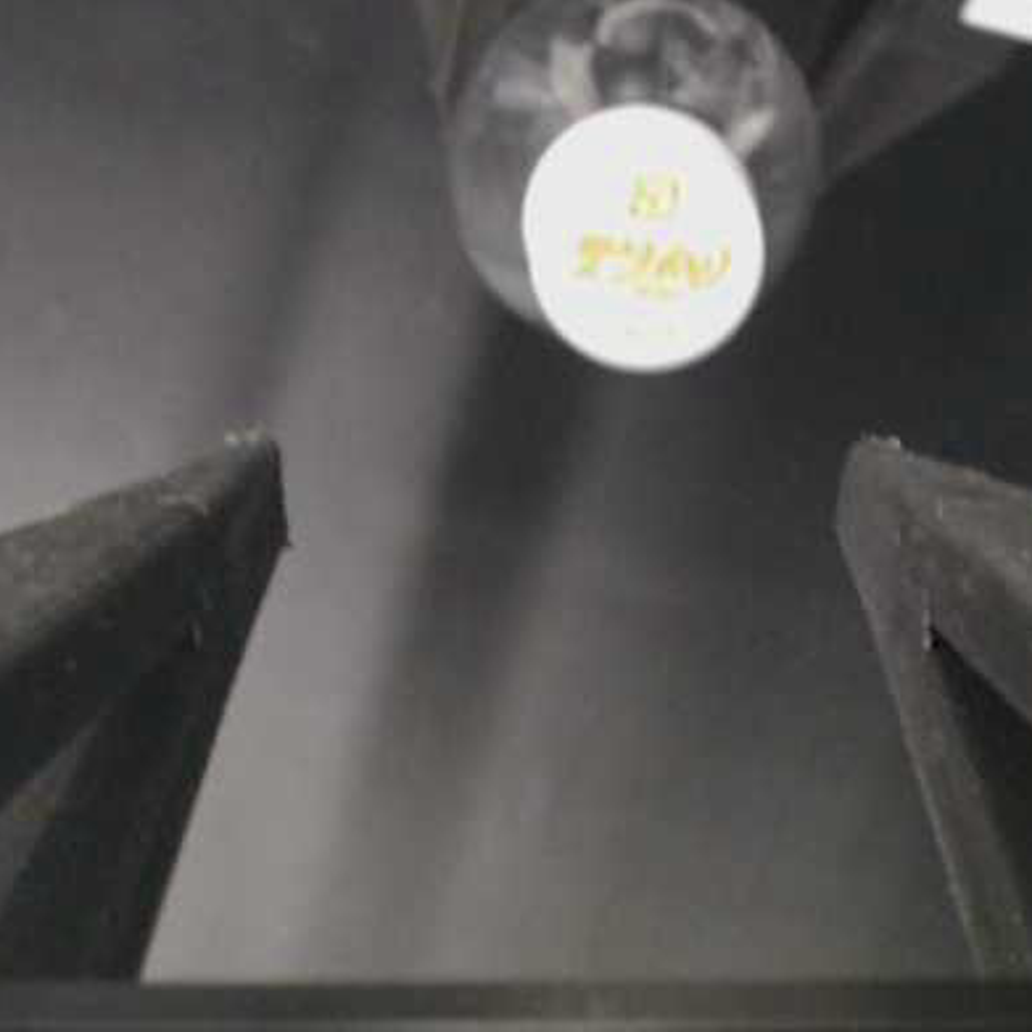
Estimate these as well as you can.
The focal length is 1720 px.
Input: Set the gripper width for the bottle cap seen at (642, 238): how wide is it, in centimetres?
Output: 3.1 centimetres
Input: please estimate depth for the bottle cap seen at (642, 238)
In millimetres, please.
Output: The depth is 223 millimetres.
